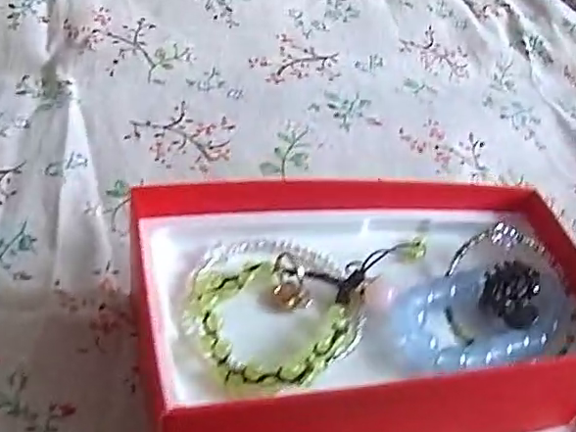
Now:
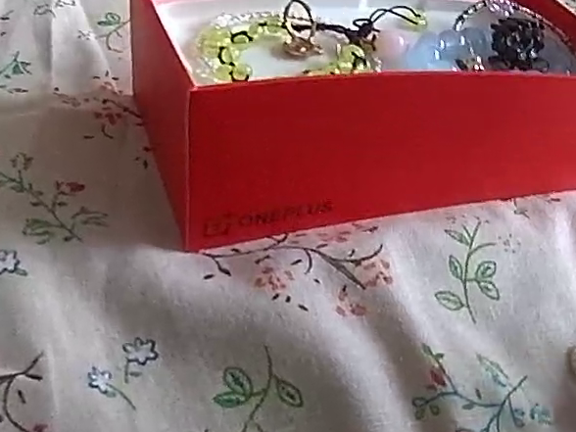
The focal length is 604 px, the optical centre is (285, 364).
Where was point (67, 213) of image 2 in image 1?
out of view
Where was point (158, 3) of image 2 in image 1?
[154, 229]
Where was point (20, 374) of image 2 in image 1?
out of view
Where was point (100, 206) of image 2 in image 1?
out of view
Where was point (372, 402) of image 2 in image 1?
out of view
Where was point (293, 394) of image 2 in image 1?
out of view
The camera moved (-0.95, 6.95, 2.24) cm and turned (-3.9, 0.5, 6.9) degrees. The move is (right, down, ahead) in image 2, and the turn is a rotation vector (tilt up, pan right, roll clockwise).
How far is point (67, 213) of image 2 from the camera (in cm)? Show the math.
Same point in image 1: out of view, so can't triangulate
Depth by eye ~ 17.3 cm
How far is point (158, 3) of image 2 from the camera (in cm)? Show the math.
Same point in image 1: (154, 229)
Lens distortion: too large to triangulate
Depth by eye ~ 18.0 cm
